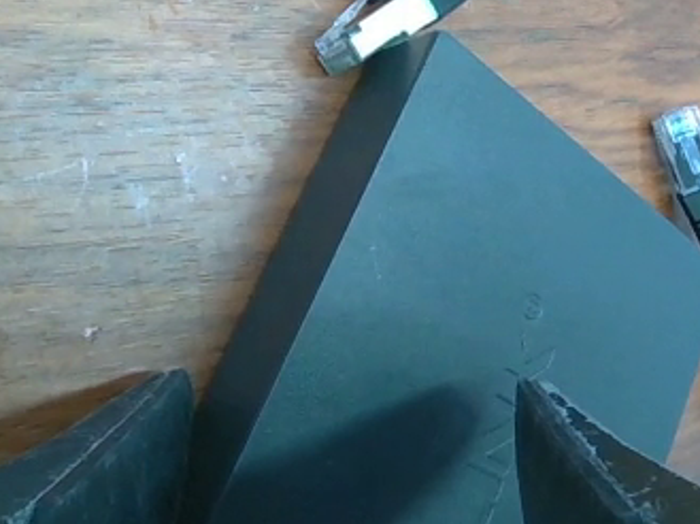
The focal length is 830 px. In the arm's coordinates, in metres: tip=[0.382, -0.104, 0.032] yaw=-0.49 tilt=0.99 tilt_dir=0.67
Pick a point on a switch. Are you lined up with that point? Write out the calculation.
Switch: at (447, 380)
Where the gripper would land, going straight down: (350, 395)
Offset right in the image ≈ 0.019 m
Offset up in the image ≈ 0.001 m
Image right, in the arm's axes = (cos(yaw), sin(yaw)) = (cos(-0.49), sin(-0.49)) = (0.882, -0.471)
Image up, in the arm's axes = (-sin(yaw), cos(yaw)) = (0.471, 0.882)
Move = offset right * image right + offset up * image up = 0.019 * (0.882, -0.471) + 0.001 * (0.471, 0.882) = (0.017, -0.008) m
Target = tip + move = (0.382, -0.104) + (0.017, -0.008) = (0.399, -0.112) m
Distance to move = sqrt(0.017^2 + (-0.008)^2) = 0.019 m
Lined up (within 0.02 m)? 0.019 < 0.02, so yes
